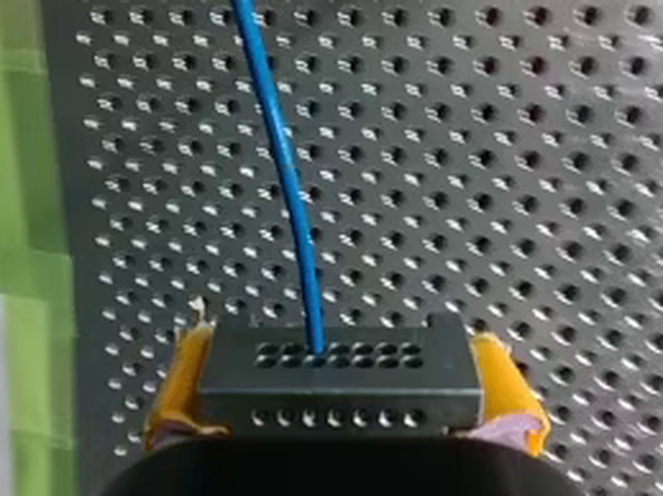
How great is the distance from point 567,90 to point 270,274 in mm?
164

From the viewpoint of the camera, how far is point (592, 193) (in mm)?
341

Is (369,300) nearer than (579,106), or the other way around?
(579,106)

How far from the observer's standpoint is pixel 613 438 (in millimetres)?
368

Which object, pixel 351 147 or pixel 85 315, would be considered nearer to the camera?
pixel 351 147

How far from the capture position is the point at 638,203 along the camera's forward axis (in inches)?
13.33

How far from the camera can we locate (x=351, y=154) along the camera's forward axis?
0.363m

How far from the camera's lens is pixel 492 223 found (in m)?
0.354

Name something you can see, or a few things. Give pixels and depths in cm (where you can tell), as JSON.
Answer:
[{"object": "perforated table", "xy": [577, 175], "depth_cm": 34.1}, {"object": "connector", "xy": [339, 366]}, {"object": "blue cable", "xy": [275, 136]}]

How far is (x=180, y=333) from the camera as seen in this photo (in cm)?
40.3

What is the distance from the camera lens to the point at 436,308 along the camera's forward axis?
0.371 m

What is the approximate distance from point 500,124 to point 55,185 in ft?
0.738

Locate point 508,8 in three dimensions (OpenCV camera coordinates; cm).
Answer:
(7.5, -10.2, 32.9)

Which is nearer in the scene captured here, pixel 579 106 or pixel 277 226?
pixel 579 106

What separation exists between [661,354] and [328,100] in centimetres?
19.1

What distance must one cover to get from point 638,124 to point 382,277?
0.132m

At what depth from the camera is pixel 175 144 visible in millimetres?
376

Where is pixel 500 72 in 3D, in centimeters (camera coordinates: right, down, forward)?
(7.4, -7.6, 33.6)
